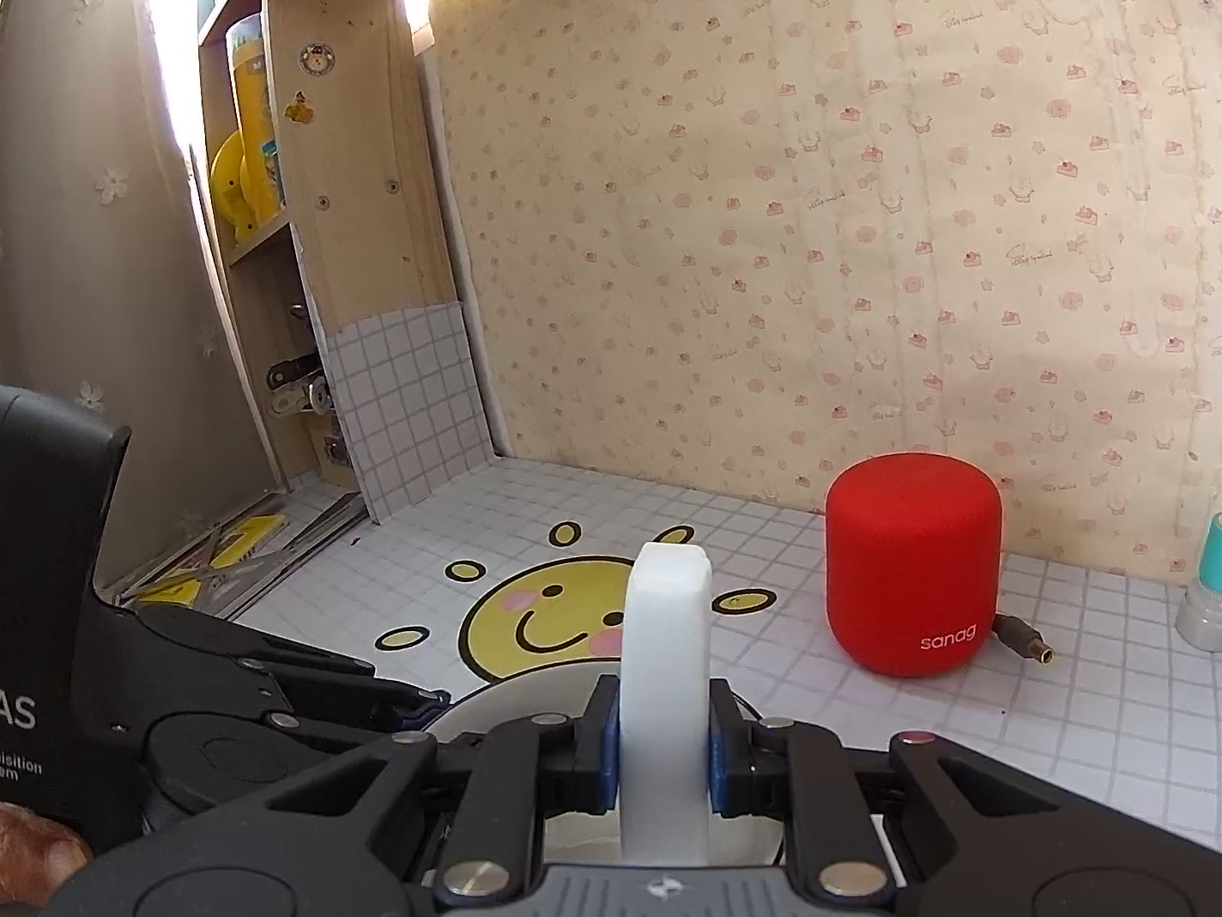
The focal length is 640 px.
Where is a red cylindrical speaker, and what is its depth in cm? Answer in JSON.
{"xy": [911, 519], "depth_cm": 23.5}
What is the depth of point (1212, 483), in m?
0.242
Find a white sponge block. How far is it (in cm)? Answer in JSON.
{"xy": [663, 694], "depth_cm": 10.8}
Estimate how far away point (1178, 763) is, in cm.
18.6
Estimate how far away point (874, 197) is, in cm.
28.5
